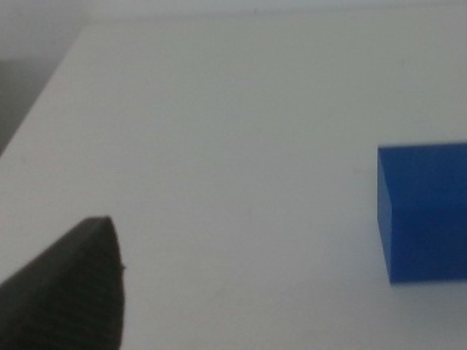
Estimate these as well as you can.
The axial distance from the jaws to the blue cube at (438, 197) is 6.3 in.
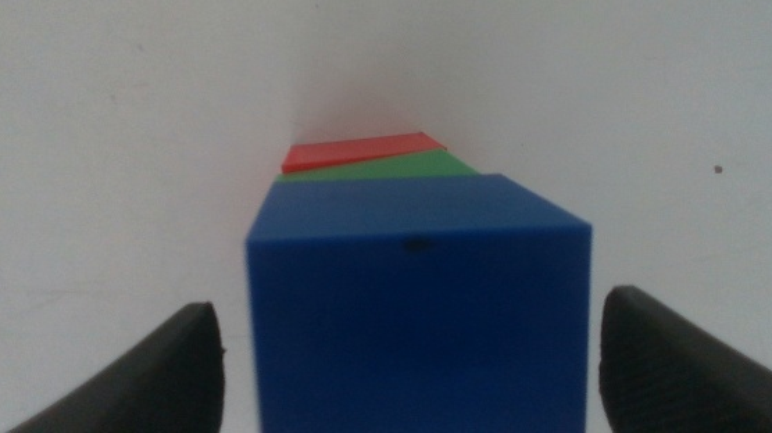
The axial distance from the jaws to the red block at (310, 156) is 4.2 in.
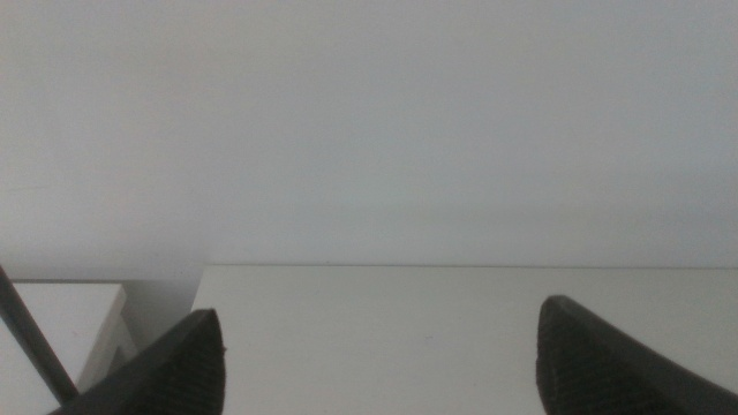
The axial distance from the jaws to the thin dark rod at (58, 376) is 10.7 in.
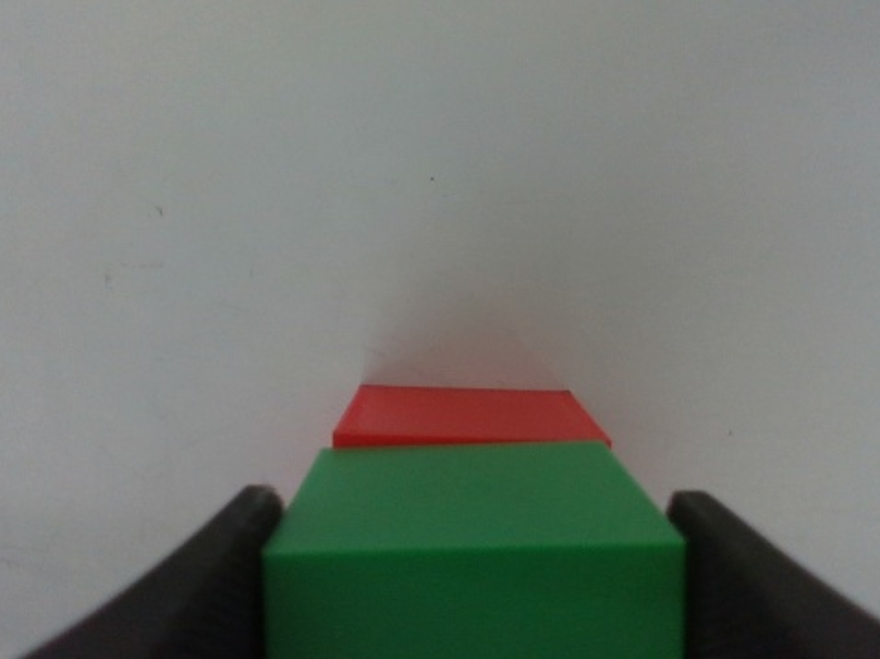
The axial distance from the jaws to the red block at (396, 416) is 2.2 in.
